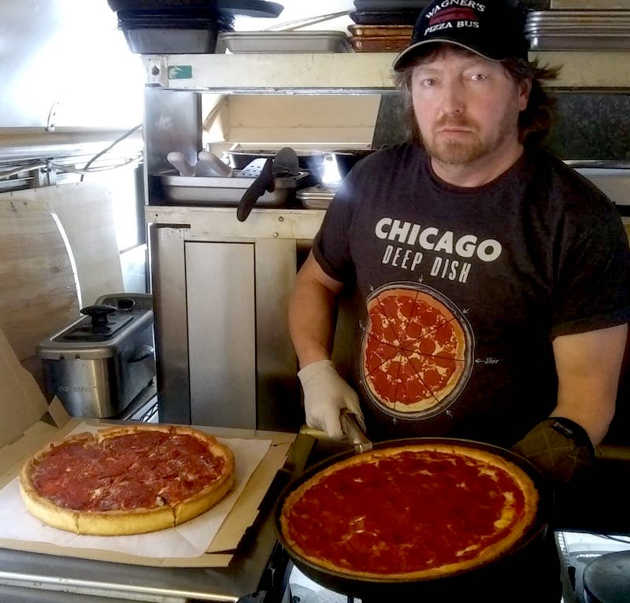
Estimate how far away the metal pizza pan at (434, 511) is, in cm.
93.7
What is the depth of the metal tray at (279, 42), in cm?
173.6
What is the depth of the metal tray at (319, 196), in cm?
180.2
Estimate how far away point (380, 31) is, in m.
1.70
